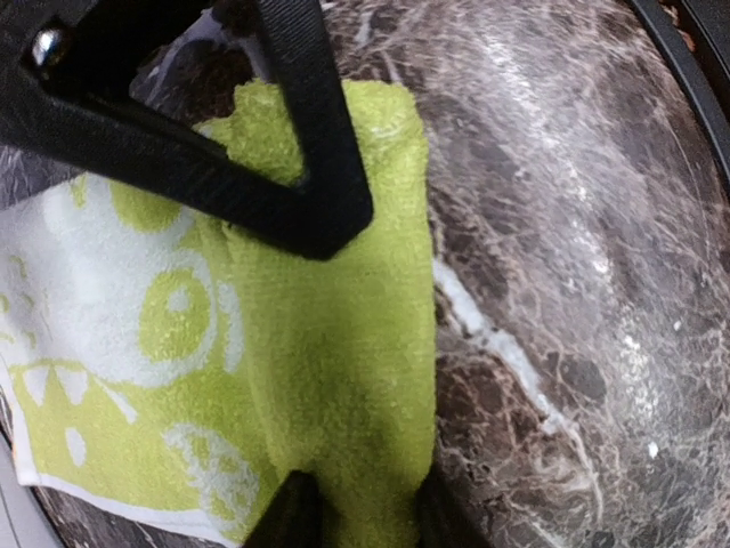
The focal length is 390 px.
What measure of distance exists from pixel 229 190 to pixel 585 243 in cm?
7.6

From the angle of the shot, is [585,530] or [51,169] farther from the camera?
[51,169]

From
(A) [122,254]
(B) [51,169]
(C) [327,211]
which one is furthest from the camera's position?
(B) [51,169]

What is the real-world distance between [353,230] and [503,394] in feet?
0.17

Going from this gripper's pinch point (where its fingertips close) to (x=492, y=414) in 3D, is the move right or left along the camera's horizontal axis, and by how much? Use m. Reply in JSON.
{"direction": "right", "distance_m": 0.031}

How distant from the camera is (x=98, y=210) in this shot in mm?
95

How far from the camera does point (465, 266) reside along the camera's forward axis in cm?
8.7

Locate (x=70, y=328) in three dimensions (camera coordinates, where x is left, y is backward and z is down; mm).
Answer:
(93, -104, 17)

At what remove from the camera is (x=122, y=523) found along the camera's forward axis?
5.37 inches

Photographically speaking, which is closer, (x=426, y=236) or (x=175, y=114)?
(x=426, y=236)

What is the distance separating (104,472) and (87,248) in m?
0.08

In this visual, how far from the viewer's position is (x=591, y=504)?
8.1 centimetres

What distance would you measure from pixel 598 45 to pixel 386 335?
87 millimetres

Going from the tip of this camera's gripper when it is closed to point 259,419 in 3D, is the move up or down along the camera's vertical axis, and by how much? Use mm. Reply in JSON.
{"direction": "up", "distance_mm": 19}

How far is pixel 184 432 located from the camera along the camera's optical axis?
0.09m

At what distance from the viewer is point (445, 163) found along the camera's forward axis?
0.284ft

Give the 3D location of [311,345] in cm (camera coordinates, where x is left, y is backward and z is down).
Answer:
(0.9, -7.7, 1.4)

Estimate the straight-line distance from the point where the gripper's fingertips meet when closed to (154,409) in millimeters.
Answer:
62

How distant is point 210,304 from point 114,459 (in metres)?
0.07

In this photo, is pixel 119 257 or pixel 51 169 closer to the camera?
pixel 119 257

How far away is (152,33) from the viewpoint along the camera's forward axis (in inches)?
2.36

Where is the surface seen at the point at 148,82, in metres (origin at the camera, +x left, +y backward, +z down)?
(0.071, -0.110, -0.066)

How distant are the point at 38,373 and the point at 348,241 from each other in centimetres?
13.7

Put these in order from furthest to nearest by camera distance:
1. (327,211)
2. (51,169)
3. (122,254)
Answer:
1. (51,169)
2. (122,254)
3. (327,211)

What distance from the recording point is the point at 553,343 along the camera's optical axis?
3.25 inches

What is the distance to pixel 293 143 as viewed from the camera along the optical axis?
68 mm

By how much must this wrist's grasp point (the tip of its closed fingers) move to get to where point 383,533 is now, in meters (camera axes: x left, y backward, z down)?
(-0.004, 0.017, 0.004)
